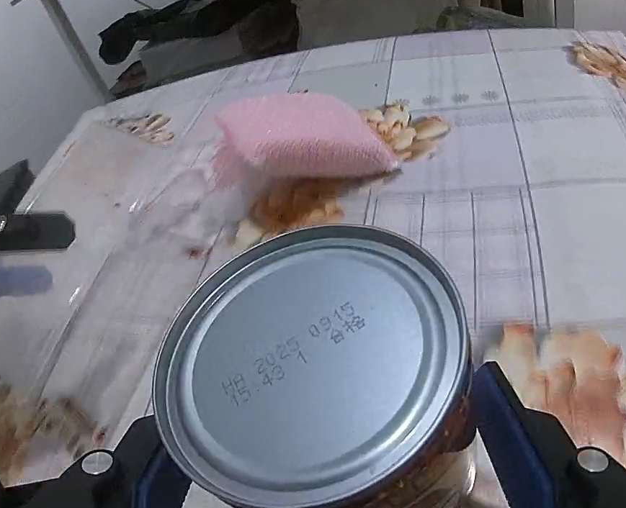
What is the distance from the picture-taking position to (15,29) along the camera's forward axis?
112.2 centimetres

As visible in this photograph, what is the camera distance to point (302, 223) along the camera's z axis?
0.917ft

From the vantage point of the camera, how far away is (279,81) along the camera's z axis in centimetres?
43.6

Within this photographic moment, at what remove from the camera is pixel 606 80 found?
28.9 centimetres

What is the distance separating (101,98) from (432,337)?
1.219 m

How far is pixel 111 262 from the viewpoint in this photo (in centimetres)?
31.7

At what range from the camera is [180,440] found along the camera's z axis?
76 mm

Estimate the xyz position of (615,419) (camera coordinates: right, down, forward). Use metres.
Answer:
(0.123, 0.068, 0.142)

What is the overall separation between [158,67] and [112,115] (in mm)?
568

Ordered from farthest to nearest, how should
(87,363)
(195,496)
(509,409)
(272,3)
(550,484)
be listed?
(272,3) > (87,363) > (195,496) > (509,409) > (550,484)

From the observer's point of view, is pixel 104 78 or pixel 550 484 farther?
pixel 104 78

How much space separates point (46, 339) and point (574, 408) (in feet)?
1.099

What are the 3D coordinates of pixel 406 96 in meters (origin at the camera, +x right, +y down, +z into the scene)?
(0.077, -0.132, 0.347)

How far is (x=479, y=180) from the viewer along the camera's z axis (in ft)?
0.847

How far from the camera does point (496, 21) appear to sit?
756 mm

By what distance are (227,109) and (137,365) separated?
0.176 metres

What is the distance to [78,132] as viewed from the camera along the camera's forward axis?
558mm

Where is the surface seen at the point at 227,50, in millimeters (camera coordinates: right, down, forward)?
(-209, -482, 962)

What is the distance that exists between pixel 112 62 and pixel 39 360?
3.418 feet

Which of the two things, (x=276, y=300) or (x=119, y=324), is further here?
(x=119, y=324)

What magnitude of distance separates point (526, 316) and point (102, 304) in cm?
26.8

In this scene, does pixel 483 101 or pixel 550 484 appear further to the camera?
pixel 483 101

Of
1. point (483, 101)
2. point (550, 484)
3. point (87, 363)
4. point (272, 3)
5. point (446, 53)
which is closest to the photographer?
point (550, 484)
